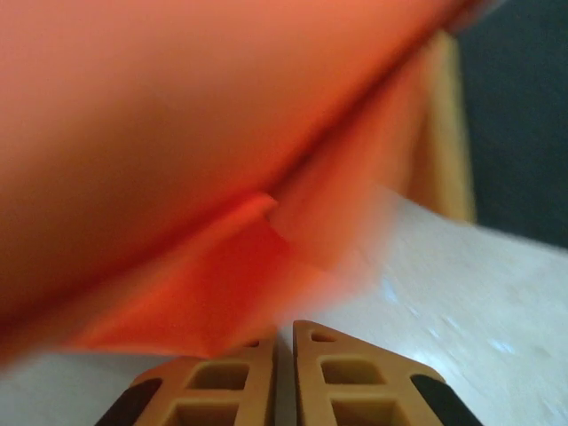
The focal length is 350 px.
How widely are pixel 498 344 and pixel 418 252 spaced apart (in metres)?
0.040

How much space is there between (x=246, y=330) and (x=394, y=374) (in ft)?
0.112

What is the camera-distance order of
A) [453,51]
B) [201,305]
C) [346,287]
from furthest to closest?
1. [346,287]
2. [201,305]
3. [453,51]

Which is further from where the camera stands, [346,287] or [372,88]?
[346,287]

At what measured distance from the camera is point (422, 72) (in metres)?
0.065

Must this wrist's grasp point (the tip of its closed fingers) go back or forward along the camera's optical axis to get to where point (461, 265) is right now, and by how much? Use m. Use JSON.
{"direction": "forward", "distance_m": 0.026}

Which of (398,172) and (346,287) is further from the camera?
(346,287)

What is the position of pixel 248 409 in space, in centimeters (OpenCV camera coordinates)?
(-0.5, 3.2, 5.5)

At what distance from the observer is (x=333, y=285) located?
107 millimetres

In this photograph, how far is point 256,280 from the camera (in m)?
0.090

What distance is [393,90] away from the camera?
74mm

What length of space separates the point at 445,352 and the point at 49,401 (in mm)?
111

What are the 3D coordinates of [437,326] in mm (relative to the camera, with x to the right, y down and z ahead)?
(51, 37, 111)

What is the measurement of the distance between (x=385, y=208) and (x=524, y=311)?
2.43 inches

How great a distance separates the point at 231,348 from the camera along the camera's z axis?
7.6cm

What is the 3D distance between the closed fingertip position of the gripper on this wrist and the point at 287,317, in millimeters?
7

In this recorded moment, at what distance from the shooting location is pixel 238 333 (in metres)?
0.080

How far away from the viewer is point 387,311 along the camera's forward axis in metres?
0.108

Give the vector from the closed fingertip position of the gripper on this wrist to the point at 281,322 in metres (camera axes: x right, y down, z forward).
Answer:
(0.000, -0.002, 0.005)

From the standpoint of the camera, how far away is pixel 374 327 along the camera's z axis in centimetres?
10.6

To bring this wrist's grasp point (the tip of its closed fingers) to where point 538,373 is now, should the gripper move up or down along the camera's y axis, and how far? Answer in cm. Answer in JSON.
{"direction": "down", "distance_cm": 2.0}

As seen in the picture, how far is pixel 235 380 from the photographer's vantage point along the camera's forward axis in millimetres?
73

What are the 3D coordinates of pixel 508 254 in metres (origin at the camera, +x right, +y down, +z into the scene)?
(0.084, 0.016, 0.126)

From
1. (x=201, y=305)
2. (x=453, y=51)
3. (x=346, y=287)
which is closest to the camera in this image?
(x=453, y=51)

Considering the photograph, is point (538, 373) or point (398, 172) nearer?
point (398, 172)

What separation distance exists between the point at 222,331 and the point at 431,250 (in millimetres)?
78
